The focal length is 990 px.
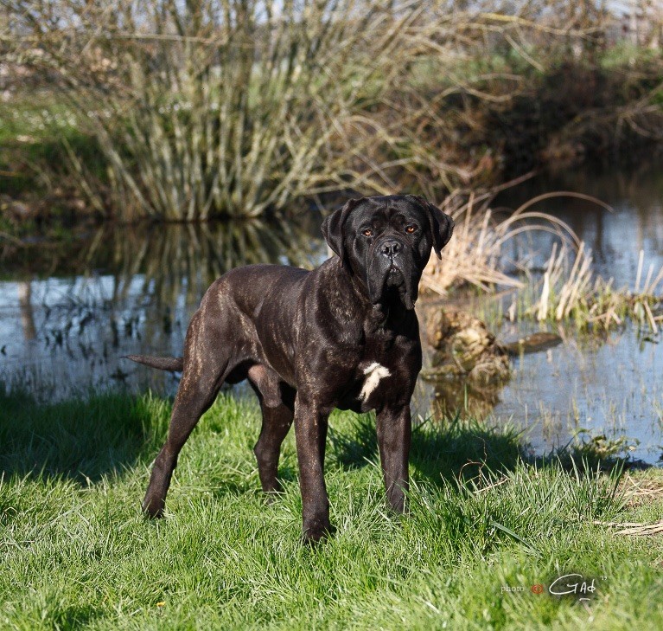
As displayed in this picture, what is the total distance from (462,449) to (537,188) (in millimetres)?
19722

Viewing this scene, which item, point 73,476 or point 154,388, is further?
point 154,388

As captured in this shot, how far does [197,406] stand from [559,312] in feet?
19.8

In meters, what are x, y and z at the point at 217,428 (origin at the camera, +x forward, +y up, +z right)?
(6.88, -0.78, -0.79)

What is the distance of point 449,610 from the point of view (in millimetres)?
3443

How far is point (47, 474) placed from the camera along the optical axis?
5.95 m

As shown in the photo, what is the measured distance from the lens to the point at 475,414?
762 centimetres

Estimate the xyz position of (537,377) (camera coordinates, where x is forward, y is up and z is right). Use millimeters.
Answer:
(8648, -545, 1801)

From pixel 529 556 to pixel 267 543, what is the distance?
1284 millimetres

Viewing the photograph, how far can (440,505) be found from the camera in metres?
4.27

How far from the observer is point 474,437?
606 centimetres

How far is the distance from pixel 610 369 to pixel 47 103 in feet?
46.7

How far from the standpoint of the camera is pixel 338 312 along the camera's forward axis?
4801mm

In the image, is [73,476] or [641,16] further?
[641,16]

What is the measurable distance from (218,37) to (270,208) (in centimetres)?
615

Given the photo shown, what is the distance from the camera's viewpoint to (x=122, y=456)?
634cm

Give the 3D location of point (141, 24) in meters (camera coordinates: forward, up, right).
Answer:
(16.89, 4.97, -3.25)

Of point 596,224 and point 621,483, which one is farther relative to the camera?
point 596,224

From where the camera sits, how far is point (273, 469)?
5680 mm

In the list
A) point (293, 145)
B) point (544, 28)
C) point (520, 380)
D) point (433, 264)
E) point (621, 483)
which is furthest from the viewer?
point (293, 145)

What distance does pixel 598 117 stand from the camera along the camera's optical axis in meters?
29.9

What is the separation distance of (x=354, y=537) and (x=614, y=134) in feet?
95.0

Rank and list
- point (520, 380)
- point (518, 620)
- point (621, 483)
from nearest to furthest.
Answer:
1. point (518, 620)
2. point (621, 483)
3. point (520, 380)
